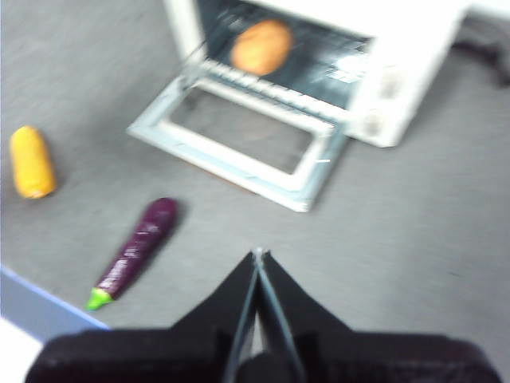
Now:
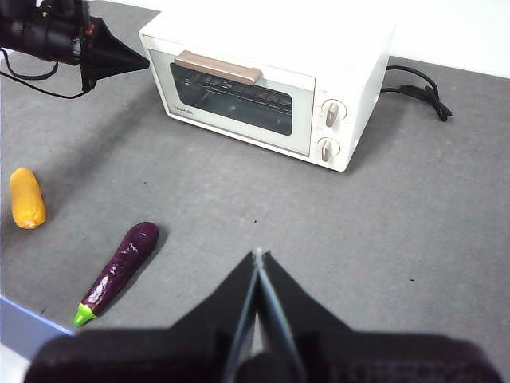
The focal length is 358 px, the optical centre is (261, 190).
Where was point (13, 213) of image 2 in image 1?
[18, 181]
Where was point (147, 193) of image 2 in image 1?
[165, 161]
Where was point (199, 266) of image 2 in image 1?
[223, 250]
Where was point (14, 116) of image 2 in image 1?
[14, 62]
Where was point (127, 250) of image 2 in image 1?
[143, 231]
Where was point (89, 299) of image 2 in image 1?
[103, 284]
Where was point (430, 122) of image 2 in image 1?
[490, 88]
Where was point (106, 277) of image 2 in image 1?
[121, 260]
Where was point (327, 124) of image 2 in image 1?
[381, 96]
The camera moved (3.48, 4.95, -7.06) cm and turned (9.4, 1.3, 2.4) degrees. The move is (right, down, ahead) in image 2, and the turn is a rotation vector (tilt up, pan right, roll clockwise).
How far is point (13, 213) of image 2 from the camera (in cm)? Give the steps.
Same point in image 1: (18, 181)
Lens distortion: small
With the camera's turn undone = (18, 181) rotated by (-9.4, -1.3, -2.4) degrees = (4, 251)
Disparity in y = 251 - 213 = 38 px
Pixels from centre = 251 - 190 = 61 px
Depth = (focal length × move down - pixels from centre × move ahead) / disparity = (358 × 4.95 - 61 × (-7.06)) / 38 = (1772.1 - (-430.66)) / 38 = 2202.76 / 38 = 58.0 cm
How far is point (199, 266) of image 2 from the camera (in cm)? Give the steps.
Same point in image 1: (223, 250)
Lens distortion: small
With the camera's turn undone = (223, 250) rotated by (-9.4, -1.3, -2.4) degrees = (217, 315)
Disparity in y = 315 - 266 = 49 px
Pixels from centre = 315 - 190 = 125 px
Depth = (focal length × move down - pixels from centre × move ahead) / disparity = (358 × 4.95 - 125 × (-7.06)) / 49 = (1772.1 - (-882.5)) / 49 = 2654.6 / 49 = 54.2 cm
